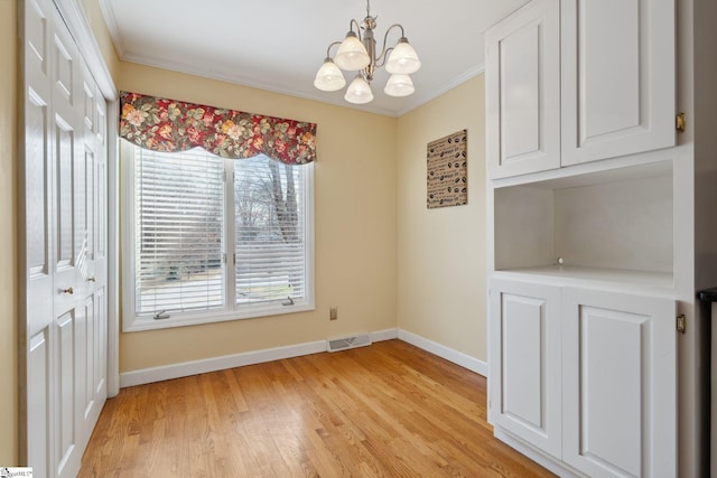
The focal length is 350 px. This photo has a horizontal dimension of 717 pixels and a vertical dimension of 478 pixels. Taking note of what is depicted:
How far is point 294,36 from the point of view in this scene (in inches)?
98.0

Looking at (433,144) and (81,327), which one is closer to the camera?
(81,327)

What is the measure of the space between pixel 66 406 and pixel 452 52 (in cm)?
321

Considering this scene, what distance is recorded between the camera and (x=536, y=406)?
179 cm

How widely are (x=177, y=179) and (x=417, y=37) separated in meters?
2.21

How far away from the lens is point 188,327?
296 cm

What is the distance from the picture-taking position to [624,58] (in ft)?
4.67

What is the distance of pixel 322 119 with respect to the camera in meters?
3.53

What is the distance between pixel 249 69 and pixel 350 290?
90.6 inches

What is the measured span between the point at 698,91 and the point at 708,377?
106 cm

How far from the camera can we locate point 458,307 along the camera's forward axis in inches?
126

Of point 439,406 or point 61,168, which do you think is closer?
point 61,168

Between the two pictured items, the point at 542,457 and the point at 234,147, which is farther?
the point at 234,147

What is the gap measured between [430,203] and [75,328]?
9.46ft

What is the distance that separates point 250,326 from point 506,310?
228 centimetres

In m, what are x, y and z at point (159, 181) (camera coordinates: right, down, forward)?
(-1.64, -0.47, 2.86)

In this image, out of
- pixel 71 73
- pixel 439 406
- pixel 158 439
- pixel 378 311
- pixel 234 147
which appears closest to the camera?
pixel 71 73

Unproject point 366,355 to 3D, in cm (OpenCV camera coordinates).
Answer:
(8, 116, 345)

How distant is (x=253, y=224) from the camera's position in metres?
3.25

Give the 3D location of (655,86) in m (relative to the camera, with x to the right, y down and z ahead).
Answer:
(1.14, -0.59, 1.33)

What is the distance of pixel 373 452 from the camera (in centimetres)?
192

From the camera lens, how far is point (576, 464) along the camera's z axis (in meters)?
1.61

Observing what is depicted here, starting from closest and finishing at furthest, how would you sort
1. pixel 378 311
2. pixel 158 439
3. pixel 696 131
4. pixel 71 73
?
pixel 696 131
pixel 71 73
pixel 158 439
pixel 378 311
